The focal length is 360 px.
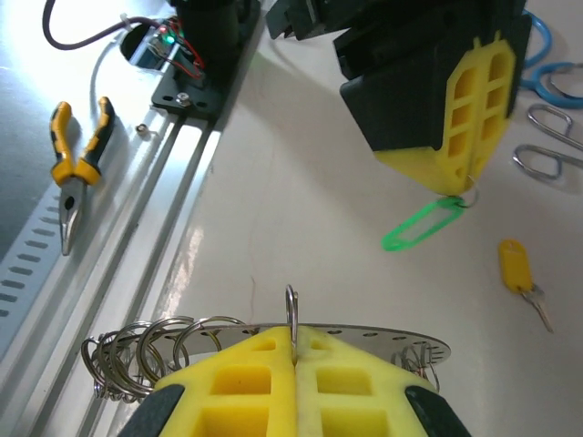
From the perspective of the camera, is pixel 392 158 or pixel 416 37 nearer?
pixel 416 37

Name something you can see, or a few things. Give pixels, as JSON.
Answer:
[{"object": "keyring", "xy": [416, 360]}, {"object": "green-tagged key", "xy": [424, 224]}]

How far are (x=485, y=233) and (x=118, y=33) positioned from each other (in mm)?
443

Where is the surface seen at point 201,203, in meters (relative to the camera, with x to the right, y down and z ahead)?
(-0.076, -0.013, 0.309)

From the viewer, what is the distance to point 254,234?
0.974 feet

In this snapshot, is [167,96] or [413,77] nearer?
[413,77]

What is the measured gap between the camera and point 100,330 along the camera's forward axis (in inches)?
10.02

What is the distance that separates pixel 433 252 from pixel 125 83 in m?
0.345

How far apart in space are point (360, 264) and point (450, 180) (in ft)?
0.493

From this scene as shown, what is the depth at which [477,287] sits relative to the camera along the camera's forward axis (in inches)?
11.24

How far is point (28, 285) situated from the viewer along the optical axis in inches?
10.50

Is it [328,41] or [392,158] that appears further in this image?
[328,41]

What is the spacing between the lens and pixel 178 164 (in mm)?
328

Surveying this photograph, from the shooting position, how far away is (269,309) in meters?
0.268

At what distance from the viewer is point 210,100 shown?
1.165 ft

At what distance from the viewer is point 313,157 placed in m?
0.339

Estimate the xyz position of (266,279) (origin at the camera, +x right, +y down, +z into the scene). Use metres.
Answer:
(-0.018, 0.048, 0.279)

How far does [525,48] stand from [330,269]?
0.192m
